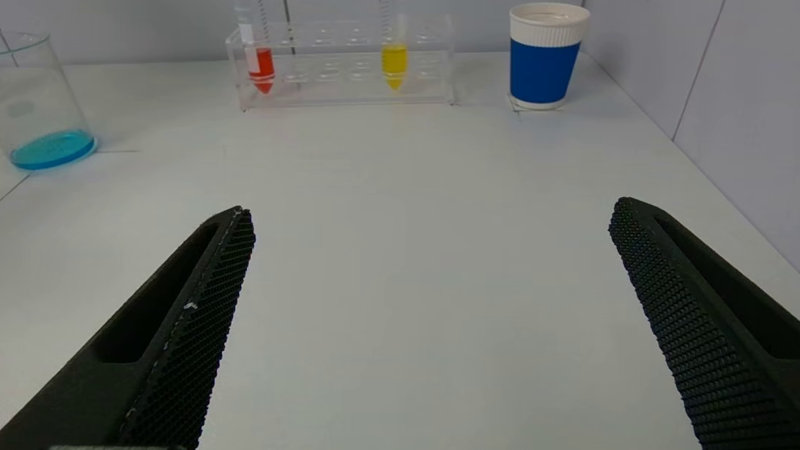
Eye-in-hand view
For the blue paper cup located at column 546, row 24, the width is 6 centimeters.
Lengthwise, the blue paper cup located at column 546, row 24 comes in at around 11 centimeters.
